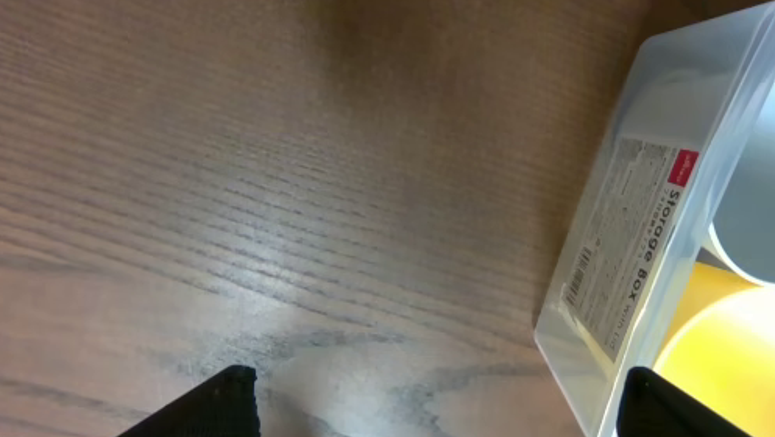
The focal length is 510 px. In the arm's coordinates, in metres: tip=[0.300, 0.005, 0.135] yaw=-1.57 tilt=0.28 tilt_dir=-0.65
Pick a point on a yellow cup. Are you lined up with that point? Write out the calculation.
Yellow cup: pixel (747, 345)
Spot straight below the gripper: (375, 214)
Error right in the image ≈ 0.144 m
Error up in the image ≈ -0.042 m
Image right, in the arm's axes = (cos(yaw), sin(yaw)) = (cos(-1.57), sin(-1.57)) = (0.001, -1.000)
Image up, in the arm's axes = (-sin(yaw), cos(yaw)) = (1.000, 0.001)
Move = error right × image right + error up × image up = 0.144 × (0.001, -1.000) + (-0.042) × (1.000, 0.001) = (-0.042, -0.144) m
Goal = tip + move = (0.300, 0.005) + (-0.042, -0.144) = (0.258, -0.139) m
Length of the move = √((-0.042)² + (-0.144)²) = 0.150 m
Lined up (within 0.02 m)? 0.150 ≥ 0.02, so no
